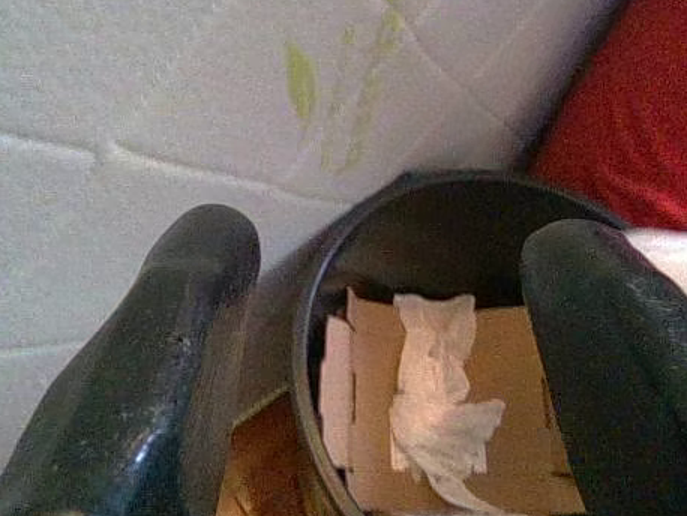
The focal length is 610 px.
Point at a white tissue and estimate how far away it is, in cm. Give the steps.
Pixel: (440, 432)
Edges: (444, 499), (450, 301)
Size in the image = sqrt((450 - 444)^2 + (499 - 301)^2) = 198 px
Actual size: about 15.2 cm
Depth = focal length * actual size / size in the image = 610 * 15.2 / 198 = 46.8 cm
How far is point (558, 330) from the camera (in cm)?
8.9
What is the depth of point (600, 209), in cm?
45.5
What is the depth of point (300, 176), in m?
0.314
